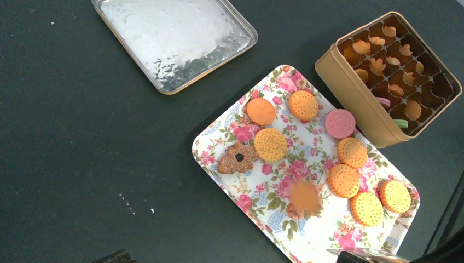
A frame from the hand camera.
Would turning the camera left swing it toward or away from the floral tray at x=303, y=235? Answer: Away from
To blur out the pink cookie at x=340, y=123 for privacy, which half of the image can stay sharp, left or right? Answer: Left
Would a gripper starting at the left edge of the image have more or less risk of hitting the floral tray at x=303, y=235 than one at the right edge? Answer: Less
